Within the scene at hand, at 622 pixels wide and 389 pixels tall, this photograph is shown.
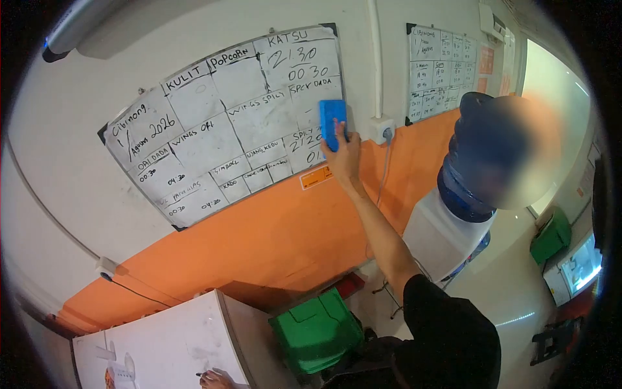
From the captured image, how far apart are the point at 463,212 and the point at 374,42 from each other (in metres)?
0.59

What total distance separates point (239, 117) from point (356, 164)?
300 mm

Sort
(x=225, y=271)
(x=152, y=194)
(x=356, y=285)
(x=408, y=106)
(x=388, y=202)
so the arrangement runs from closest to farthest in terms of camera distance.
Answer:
(x=152, y=194), (x=408, y=106), (x=225, y=271), (x=388, y=202), (x=356, y=285)

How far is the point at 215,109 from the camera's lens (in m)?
0.37

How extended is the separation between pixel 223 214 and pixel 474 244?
91.2 centimetres

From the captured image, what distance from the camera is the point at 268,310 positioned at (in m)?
1.28

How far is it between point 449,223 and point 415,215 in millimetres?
156

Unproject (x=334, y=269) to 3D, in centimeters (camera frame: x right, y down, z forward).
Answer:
(20.7, 44.6, 127.5)

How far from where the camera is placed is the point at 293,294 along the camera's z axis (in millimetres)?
1294

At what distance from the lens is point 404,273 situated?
35.0 cm

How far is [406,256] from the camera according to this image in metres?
0.36

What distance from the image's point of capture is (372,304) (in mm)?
1271

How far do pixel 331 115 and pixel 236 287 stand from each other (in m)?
1.02

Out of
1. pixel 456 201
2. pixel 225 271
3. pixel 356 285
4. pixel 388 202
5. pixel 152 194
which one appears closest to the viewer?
pixel 152 194

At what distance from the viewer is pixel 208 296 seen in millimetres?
711

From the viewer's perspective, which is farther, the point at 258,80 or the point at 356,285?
the point at 356,285

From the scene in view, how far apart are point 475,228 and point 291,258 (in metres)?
0.81

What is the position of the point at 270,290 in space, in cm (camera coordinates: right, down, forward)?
(-21.3, 55.6, 116.8)

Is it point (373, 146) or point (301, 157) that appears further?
point (373, 146)

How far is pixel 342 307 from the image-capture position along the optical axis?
2.849ft

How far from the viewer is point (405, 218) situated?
1.21m

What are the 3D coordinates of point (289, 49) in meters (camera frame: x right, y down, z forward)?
(-0.030, -0.332, 0.333)

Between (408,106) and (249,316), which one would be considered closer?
(408,106)
